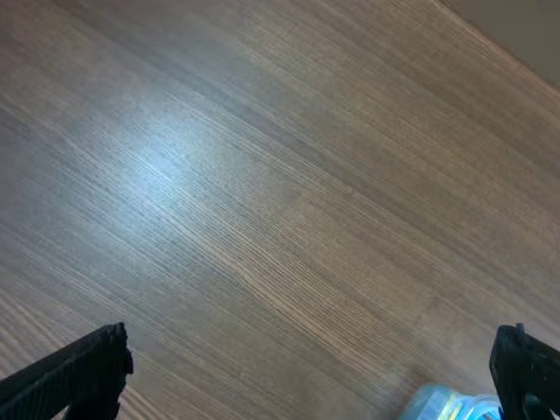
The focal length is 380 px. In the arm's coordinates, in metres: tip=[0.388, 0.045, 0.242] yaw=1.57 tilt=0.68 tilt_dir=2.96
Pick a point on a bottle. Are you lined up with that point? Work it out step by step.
Bottle: at (440, 403)
Where the gripper would land, going straight down: (271, 307)
Gap right in the picture ~ 0.152 m
Gap up in the picture ~ -0.084 m
Picture right, in the arm's axes = (cos(yaw), sin(yaw)) = (cos(1.57), sin(1.57)) = (0.001, 1.000)
Picture up, in the arm's axes = (-sin(yaw), cos(yaw)) = (-1.000, 0.001)
Move = gap right * picture right + gap up * picture up = 0.152 * (0.001, 1.000) + (-0.084) * (-1.000, 0.001) = (0.084, 0.152) m
Target = tip + move = (0.388, 0.045) + (0.084, 0.152) = (0.472, 0.197) m
Distance to move = sqrt(0.084**2 + 0.152**2) = 0.174 m
Lined up (within 0.02 m)? 0.174 >= 0.02, so no
